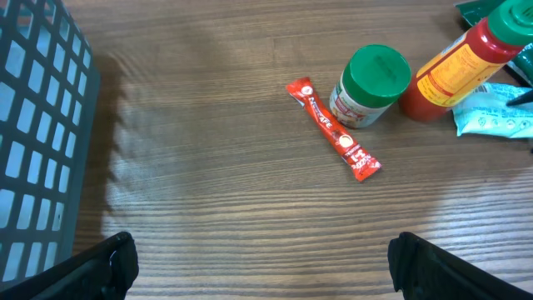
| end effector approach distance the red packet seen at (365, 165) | 21.2 cm |
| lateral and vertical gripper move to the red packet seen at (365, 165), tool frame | 11.8 cm to the right and 8.6 cm down |
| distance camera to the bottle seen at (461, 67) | 26.5 cm |
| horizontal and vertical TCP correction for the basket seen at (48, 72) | 19.7 cm to the left and 3.0 cm up |
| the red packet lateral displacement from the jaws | 11.8 cm to the right |
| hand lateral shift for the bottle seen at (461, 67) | 19.3 cm to the right |
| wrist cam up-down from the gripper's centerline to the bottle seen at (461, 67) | 2.9 cm up |
